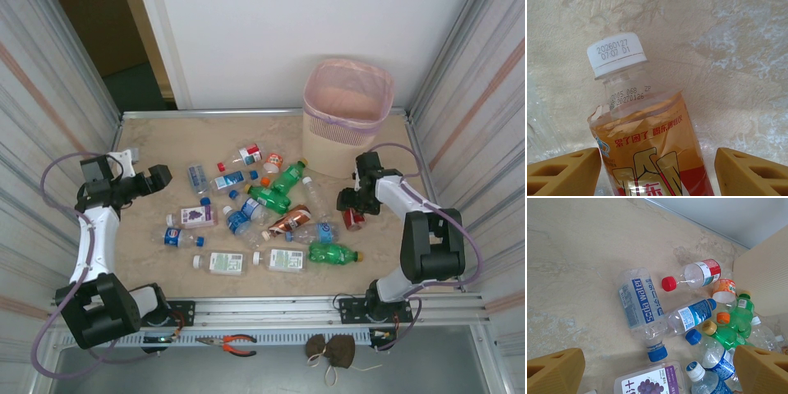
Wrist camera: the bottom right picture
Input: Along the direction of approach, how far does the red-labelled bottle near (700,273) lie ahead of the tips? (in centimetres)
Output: 27.7
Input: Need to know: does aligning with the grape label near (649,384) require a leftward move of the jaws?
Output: Yes
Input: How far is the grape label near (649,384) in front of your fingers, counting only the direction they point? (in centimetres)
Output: 8.4
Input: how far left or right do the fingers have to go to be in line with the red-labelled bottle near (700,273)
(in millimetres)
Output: right 98
